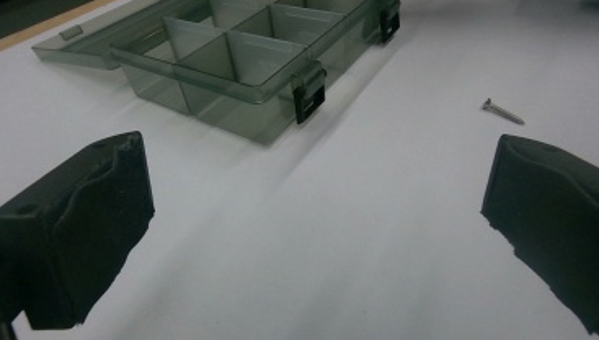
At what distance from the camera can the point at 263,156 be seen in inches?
8.08

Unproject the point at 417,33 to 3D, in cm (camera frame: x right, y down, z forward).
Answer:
(10.0, -11.6, 30.0)

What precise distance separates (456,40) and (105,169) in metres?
0.291

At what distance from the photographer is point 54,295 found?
0.063 m

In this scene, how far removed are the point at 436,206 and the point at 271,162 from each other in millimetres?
89

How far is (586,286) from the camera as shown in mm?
66

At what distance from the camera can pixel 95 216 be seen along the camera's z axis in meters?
0.071

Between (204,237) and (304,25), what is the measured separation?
0.548ft

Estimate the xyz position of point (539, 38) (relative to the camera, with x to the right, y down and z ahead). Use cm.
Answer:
(19.0, -10.4, 28.0)

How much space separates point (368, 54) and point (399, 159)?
0.119 m

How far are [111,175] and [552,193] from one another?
91 millimetres

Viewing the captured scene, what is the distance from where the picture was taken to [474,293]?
0.461ft

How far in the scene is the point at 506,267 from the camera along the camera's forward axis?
147 millimetres

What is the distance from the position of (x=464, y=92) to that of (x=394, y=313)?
0.162 m

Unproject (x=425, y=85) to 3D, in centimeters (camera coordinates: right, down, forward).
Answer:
(8.6, -5.8, 24.4)

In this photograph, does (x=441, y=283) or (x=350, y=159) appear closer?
(x=441, y=283)

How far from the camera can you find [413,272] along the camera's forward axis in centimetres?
14.9

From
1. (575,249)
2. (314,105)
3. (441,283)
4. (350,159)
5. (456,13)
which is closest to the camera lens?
(575,249)

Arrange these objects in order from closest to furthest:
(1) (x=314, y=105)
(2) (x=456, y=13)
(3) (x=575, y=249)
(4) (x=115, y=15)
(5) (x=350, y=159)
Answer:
1. (3) (x=575, y=249)
2. (5) (x=350, y=159)
3. (1) (x=314, y=105)
4. (2) (x=456, y=13)
5. (4) (x=115, y=15)

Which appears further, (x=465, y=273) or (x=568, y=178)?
(x=465, y=273)

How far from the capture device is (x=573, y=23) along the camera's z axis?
293 millimetres

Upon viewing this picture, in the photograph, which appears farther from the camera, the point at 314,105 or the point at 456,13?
the point at 456,13

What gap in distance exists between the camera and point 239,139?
0.712 ft
